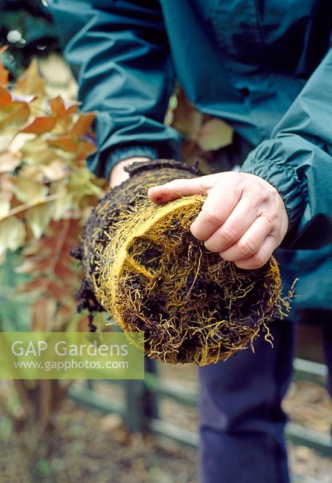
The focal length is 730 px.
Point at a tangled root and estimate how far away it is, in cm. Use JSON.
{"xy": [170, 274], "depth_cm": 75.6}
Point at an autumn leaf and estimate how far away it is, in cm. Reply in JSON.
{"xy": [31, 82], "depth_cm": 98.4}
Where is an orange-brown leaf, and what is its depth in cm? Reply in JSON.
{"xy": [40, 125], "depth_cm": 93.0}
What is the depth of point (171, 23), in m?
0.903
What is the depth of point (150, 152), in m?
0.915
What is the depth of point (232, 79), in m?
0.950
